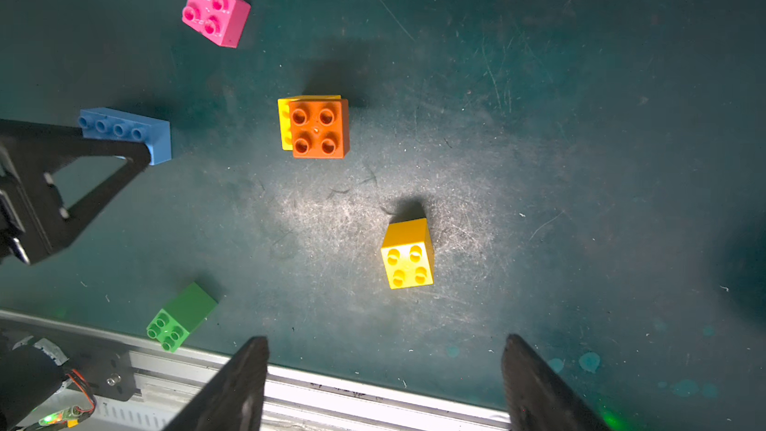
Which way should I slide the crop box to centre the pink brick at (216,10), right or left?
Left
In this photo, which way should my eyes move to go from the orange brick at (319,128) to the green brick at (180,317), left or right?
Left
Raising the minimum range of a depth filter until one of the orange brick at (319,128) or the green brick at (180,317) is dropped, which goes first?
The orange brick
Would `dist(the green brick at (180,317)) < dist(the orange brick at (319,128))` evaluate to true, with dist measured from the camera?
No
